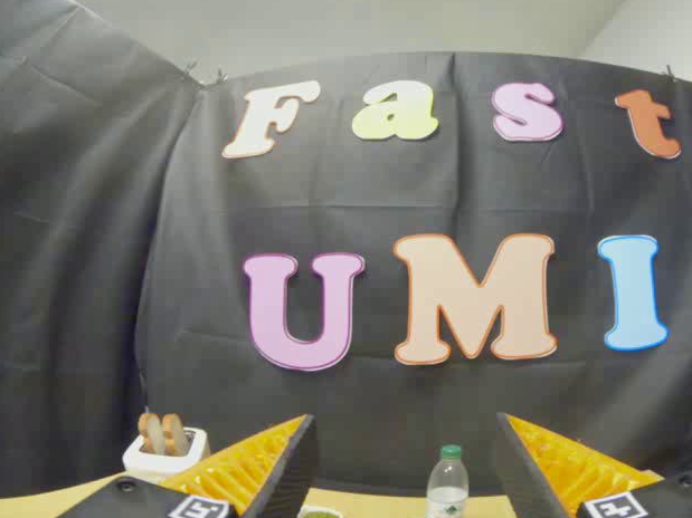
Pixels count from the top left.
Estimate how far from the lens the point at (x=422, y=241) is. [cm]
79.3
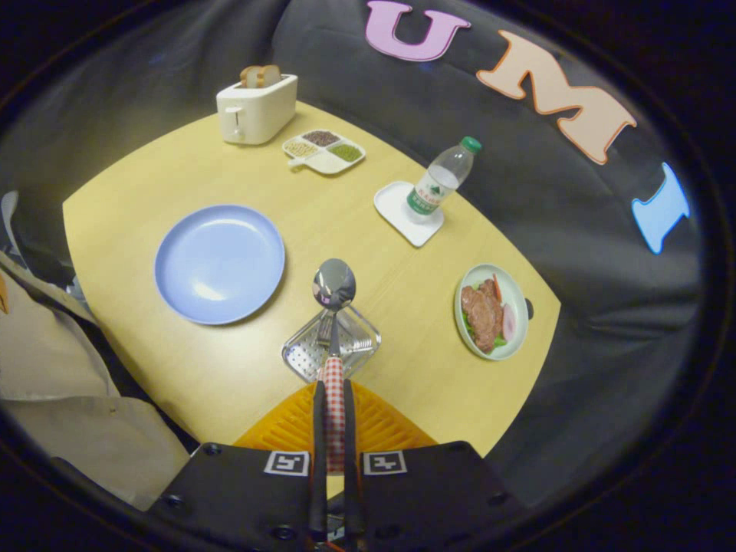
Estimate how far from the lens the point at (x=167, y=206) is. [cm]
35.5
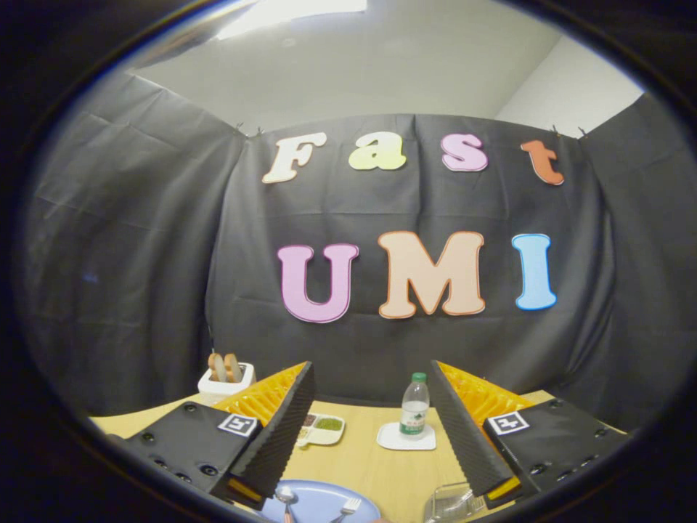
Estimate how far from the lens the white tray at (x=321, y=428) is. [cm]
44.8
